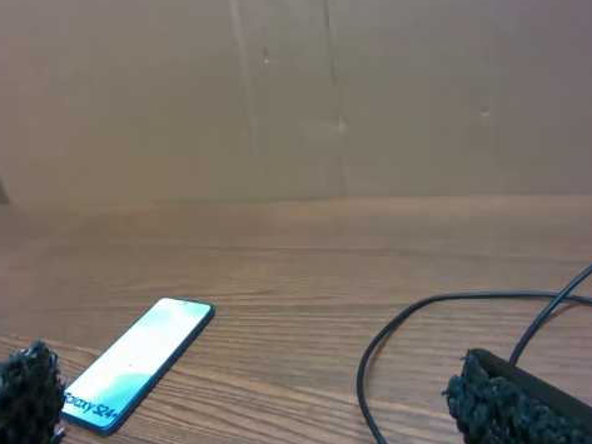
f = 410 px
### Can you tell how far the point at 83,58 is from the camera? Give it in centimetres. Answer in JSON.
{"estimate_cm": 70}

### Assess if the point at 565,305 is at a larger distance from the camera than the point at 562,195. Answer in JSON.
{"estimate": false}

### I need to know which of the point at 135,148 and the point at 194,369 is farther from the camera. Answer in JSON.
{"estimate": "point at 135,148"}

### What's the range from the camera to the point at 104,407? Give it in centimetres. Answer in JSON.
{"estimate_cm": 32}

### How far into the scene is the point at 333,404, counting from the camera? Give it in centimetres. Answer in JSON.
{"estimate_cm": 31}

